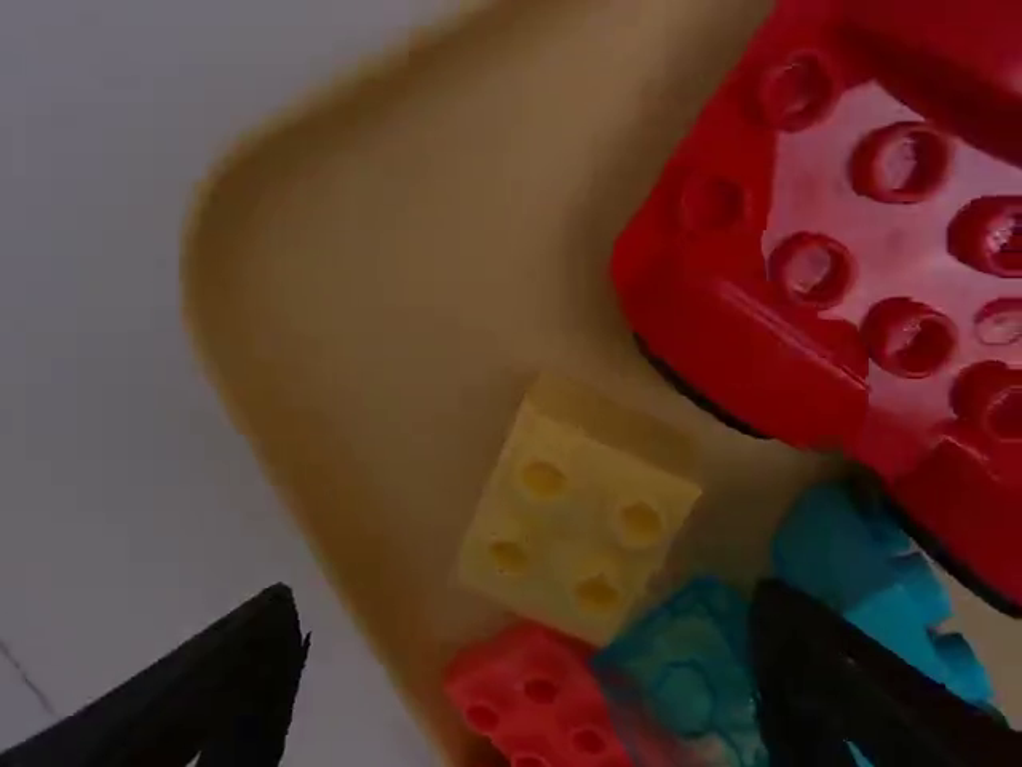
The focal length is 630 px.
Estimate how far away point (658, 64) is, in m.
0.097
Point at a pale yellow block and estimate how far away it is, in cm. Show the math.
Position in the image: (566, 512)
Opposite edges: (533, 618), (629, 409)
Span in the image = sqrt((629 - 533)^2 + (618 - 409)^2) = 230 px
Physical span: about 4.4 cm
Distance = focal length * physical span / span in the image = 630 * 4.4 / 230 = 12.1 cm
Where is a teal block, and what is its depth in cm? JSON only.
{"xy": [685, 670], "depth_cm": 12.2}
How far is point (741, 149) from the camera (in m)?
0.080
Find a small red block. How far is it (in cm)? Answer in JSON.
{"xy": [534, 695], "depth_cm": 13.3}
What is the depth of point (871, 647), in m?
0.069
